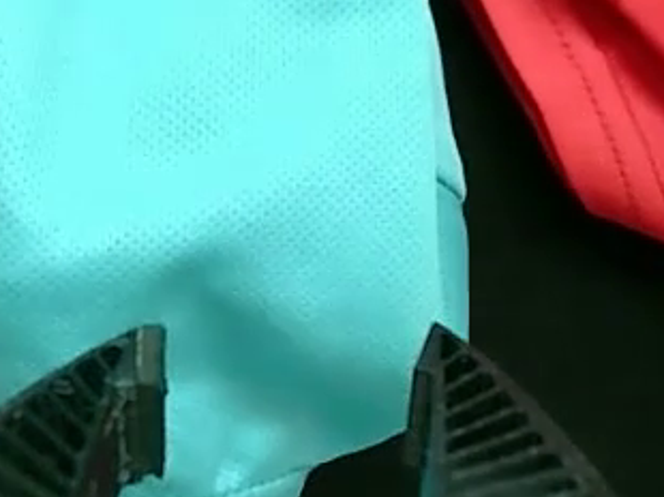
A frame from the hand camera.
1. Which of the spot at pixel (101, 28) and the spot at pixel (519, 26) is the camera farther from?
The farther one is the spot at pixel (519, 26).
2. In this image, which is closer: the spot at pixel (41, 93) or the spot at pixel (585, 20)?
Should be the spot at pixel (41, 93).
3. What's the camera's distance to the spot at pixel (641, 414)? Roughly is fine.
I'd say 0.22m.
